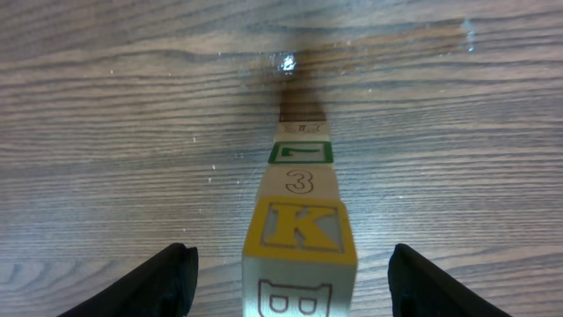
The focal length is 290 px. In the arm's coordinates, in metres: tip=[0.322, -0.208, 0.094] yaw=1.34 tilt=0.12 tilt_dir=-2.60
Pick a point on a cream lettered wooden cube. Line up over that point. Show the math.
Cream lettered wooden cube: pixel (300, 259)
Spot straight below the gripper: (279, 260)
Gap right in the image ≈ 0.007 m
Gap up in the image ≈ 0.014 m
Image right, in the arm's axes = (cos(yaw), sin(yaw)) = (cos(1.34), sin(1.34)) = (0.229, 0.973)
Image up, in the arm's axes = (-sin(yaw), cos(yaw)) = (-0.973, 0.229)
Move = gap right * image right + gap up * image up = 0.007 * (0.229, 0.973) + 0.014 * (-0.973, 0.229) = (-0.012, 0.010) m
New position = tip + move = (0.322, -0.208) + (-0.012, 0.010) = (0.310, -0.198) m
Distance to move = sqrt((-0.012)^2 + 0.010^2) = 0.016 m
Lined up before moving (within 0.02 m)? 0.016 < 0.02, so yes
